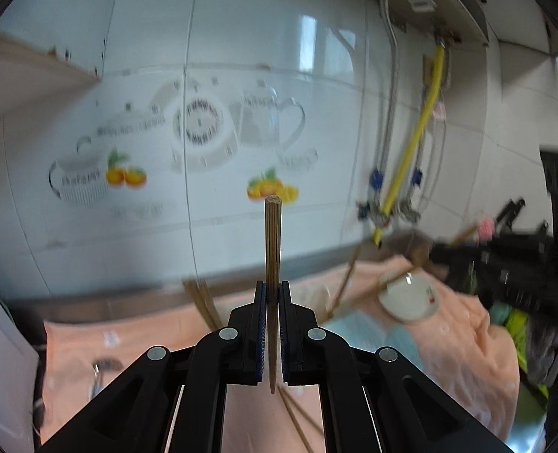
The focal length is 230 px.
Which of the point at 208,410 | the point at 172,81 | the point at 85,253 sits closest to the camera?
the point at 208,410

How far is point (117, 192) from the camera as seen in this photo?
11.22 inches

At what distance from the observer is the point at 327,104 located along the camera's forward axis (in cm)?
37.1

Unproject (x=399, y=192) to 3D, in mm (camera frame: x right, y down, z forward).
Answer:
(306, -86, 532)

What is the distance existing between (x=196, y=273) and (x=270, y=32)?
44.2 centimetres

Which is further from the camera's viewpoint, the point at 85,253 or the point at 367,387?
the point at 85,253

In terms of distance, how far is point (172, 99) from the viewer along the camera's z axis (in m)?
0.264

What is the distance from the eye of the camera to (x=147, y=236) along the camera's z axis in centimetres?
33.8

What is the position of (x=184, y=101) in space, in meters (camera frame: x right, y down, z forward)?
(-0.132, -0.177, 0.274)

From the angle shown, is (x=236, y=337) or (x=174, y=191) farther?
(x=174, y=191)

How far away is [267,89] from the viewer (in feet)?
1.040

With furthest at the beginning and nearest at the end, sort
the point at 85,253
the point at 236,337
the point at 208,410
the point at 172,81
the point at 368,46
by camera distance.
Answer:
the point at 368,46
the point at 85,253
the point at 172,81
the point at 236,337
the point at 208,410

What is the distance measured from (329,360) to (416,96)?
2.060 feet

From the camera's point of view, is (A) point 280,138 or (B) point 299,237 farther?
(B) point 299,237

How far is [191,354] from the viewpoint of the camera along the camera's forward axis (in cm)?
6.6

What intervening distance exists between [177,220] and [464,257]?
0.375m

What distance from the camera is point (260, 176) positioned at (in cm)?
38.2

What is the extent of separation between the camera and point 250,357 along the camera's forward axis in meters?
0.070

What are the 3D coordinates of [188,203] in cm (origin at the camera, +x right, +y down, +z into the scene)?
(-14.3, -3.6, 34.8)

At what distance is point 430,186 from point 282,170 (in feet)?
1.628

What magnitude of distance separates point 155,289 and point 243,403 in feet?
0.832

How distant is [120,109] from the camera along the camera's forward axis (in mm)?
235

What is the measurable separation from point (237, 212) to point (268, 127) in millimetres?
153
